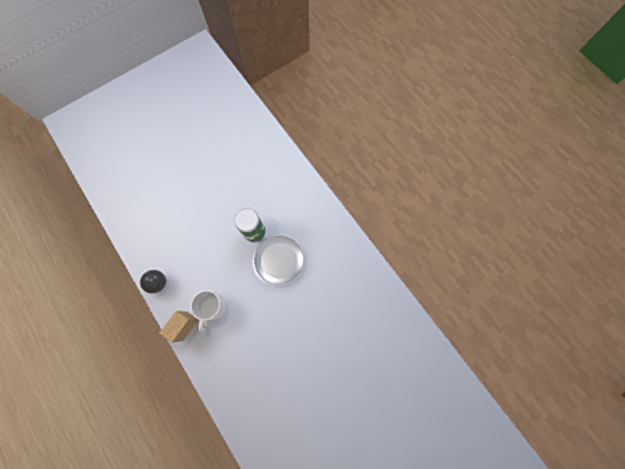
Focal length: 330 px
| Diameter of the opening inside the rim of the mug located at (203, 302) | 7.2 centimeters |
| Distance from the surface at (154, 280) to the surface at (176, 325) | 14.1 centimeters |
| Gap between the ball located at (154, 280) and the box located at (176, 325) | 8.6 centimeters |
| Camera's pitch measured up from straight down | 15 deg |
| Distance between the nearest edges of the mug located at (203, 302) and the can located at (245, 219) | 17.1 centimeters |
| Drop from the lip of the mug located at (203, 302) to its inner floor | 5.8 centimeters |
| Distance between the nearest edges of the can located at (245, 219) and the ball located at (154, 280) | 24.1 centimeters |
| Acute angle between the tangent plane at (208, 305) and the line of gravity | 89 deg |
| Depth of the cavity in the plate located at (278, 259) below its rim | 1.0 centimeters |
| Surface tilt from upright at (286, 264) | 90 deg |
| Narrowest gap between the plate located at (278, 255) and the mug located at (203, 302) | 11.3 centimeters |
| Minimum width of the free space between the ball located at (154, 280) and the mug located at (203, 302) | 10.1 centimeters |
